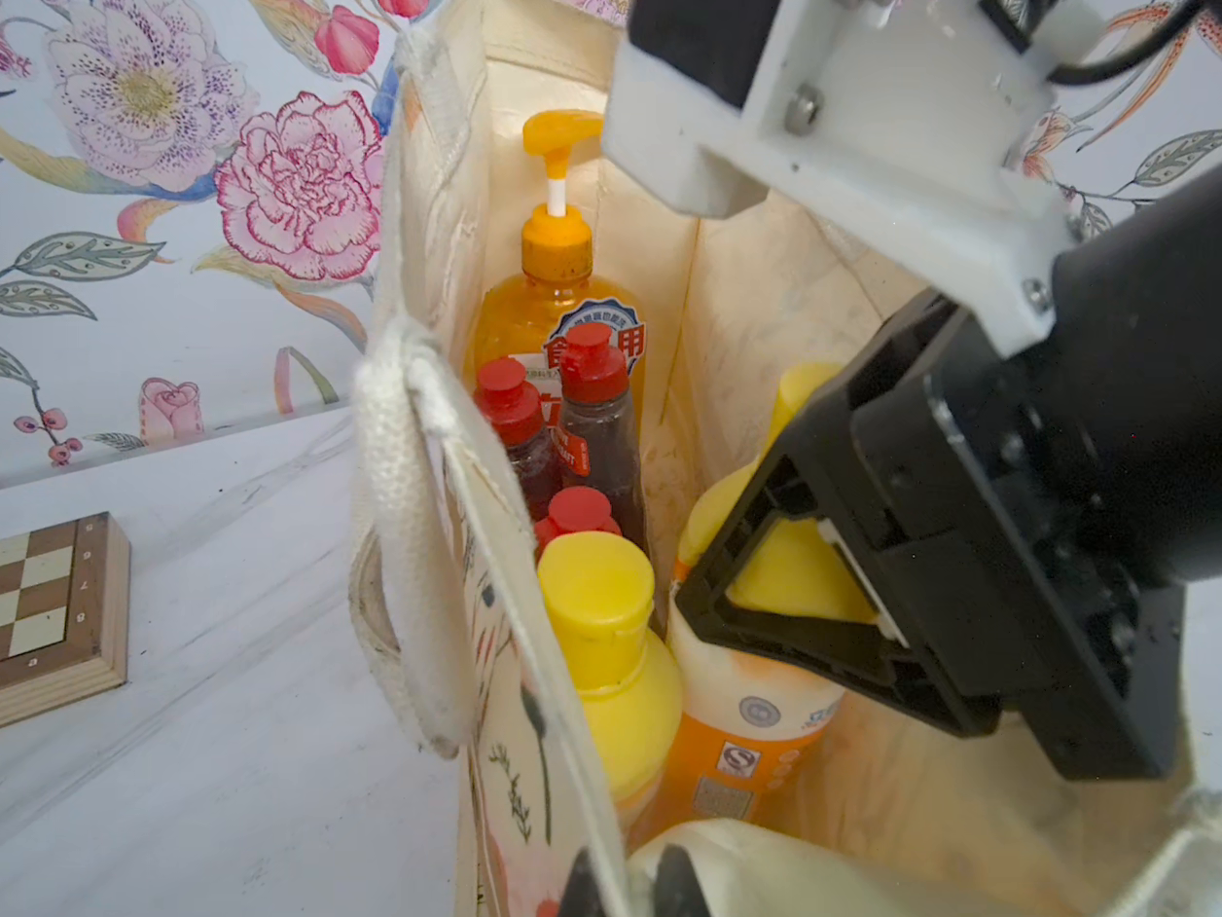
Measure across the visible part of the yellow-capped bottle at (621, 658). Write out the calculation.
True span ≈ 6.1 cm
Opposite edges: (580, 532), (660, 774)
Apparent span = √((660 − 580)² + (774 − 532)²) = 255 px
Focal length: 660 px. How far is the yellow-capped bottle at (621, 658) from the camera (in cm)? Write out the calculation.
Distance = focal length × true span / apparent span = 660 × 6.1 / 255 = 15.8 cm
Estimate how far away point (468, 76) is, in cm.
26.1
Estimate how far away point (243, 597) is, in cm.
44.1
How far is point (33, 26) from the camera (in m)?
0.396
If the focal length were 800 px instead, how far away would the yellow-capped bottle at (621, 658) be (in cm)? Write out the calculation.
Distance = focal length × true span / apparent span = 800 × 6.1 / 255 = 19.1 cm
